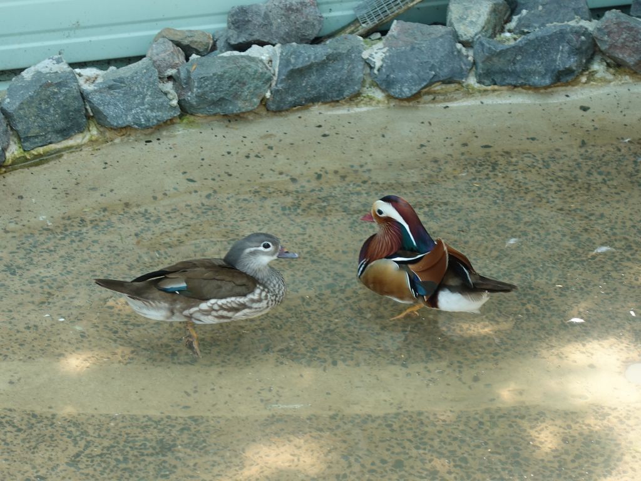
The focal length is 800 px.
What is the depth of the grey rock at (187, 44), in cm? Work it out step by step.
Endpoints: (153, 40), (213, 45)
Physical size: about 38.8 cm
Apparent size = sqrt((213 - 153)^2 + (45 - 40)^2) = 60 px
Depth = focal length * physical size / apparent size = 800 * 38.8 / 60 = 517.3 cm
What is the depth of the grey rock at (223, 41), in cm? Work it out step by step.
Endpoints: (223, 29), (222, 53)
Physical size: about 15.6 cm
Apparent size = sqrt((223 - 222)^2 + (53 - 29)^2) = 24 px
Depth = focal length * physical size / apparent size = 800 * 15.6 / 24 = 520.0 cm
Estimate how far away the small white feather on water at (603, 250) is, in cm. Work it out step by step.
Endpoints: (592, 253), (614, 248)
Physical size: about 11.0 cm
Apparent size = sqrt((614 - 592)^2 + (253 - 248)^2) = 23 px
Depth = focal length * physical size / apparent size = 800 * 11.0 / 23 = 382.6 cm
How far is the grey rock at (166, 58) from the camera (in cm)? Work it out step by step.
Endpoints: (154, 40), (175, 72)
Physical size: about 23.6 cm
Apparent size = sqrt((175 - 154)^2 + (72 - 40)^2) = 38 px
Depth = focal length * physical size / apparent size = 800 * 23.6 / 38 = 496.8 cm
